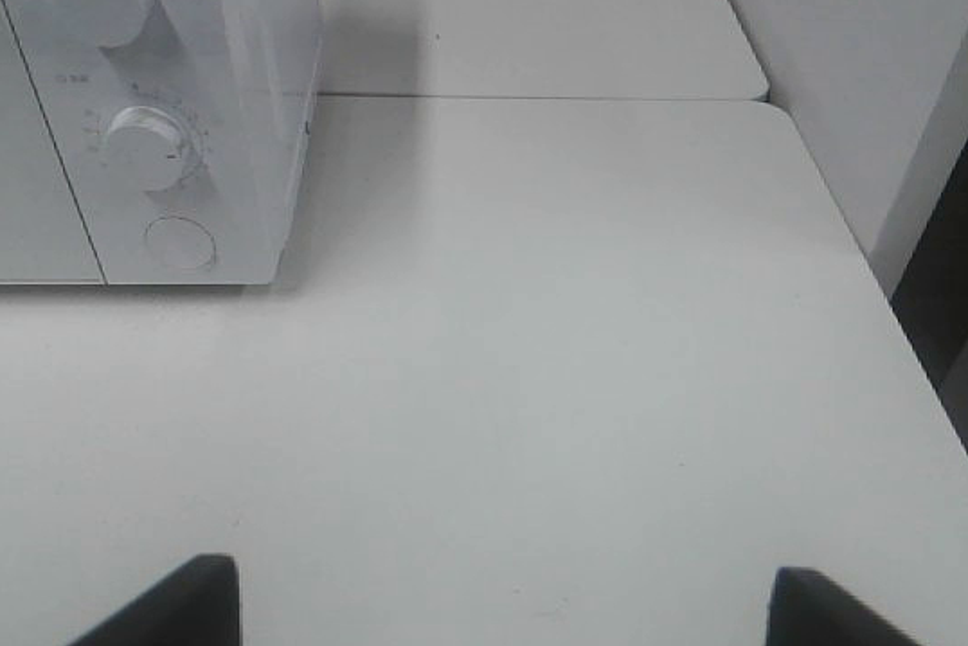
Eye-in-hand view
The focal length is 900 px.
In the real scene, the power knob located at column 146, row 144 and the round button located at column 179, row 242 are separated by 6.8 centimetres, point to point.
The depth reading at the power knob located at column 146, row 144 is 41.9 centimetres.
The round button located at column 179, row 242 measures 3.5 centimetres across.
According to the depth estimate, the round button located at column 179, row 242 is 47.6 centimetres from the camera.
